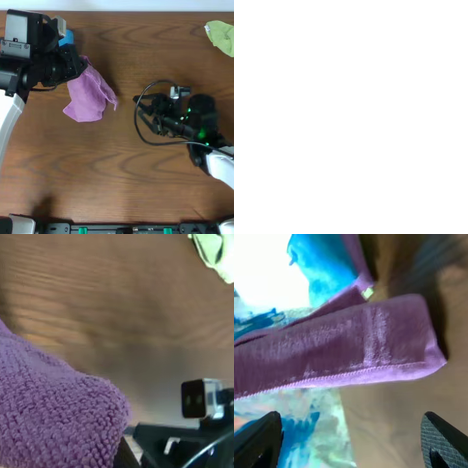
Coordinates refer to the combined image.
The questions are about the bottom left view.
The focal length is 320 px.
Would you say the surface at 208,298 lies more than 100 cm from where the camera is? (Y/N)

N

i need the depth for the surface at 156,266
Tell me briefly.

Close to 52.3 cm.

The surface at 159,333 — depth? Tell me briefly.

Roughly 52.9 cm.

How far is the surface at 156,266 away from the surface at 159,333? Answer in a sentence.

I get 11.1 cm.

